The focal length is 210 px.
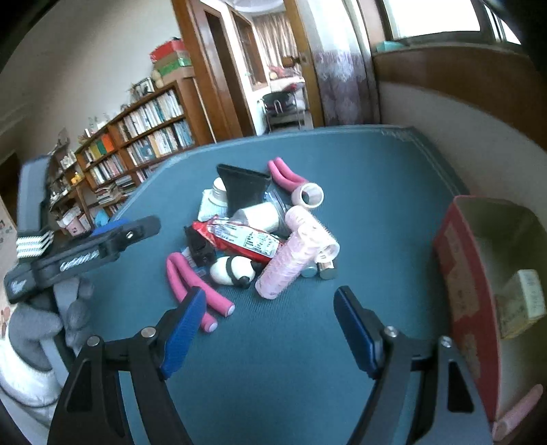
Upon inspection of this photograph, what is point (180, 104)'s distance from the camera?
3.756 ft

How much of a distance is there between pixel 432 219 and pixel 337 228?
13.2 cm

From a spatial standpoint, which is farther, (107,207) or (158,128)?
(107,207)

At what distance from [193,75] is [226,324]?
1.59 metres

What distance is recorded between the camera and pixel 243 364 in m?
0.15

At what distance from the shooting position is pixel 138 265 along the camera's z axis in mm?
280

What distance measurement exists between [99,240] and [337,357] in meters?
0.19

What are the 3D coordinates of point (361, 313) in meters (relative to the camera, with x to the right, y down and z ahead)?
(0.042, 0.035, 0.082)

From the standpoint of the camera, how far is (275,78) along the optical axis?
3433 mm

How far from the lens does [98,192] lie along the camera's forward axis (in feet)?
5.79

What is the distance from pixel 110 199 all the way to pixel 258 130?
2.15 metres

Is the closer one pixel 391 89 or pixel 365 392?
pixel 365 392

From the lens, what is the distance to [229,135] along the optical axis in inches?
57.46

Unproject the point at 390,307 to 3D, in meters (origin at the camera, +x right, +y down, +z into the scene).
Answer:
(0.108, 0.065, 0.154)

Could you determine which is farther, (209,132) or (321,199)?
(209,132)

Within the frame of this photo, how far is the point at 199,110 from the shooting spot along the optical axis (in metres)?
1.28

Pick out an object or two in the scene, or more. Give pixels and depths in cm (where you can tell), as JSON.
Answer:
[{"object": "red cardboard box", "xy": [458, 274]}, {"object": "red snack packet", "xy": [243, 238], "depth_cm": 21.0}, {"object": "small yellow carton", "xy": [523, 301]}, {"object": "pink roller", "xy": [516, 410]}]

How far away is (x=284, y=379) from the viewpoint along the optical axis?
13.6cm
